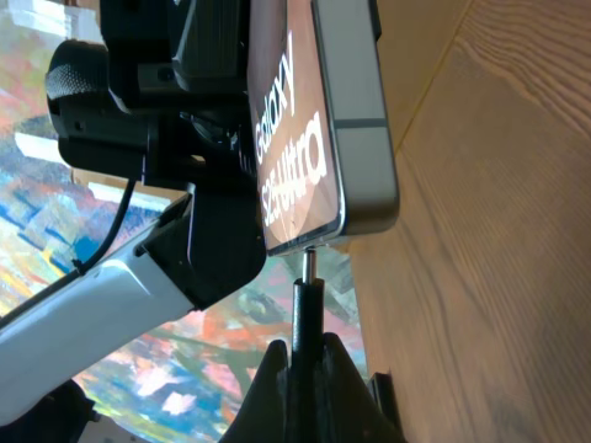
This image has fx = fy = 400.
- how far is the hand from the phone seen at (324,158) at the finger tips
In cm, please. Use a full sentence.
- The phone seen at (324,158) sits 6 cm from the gripper's fingertips.
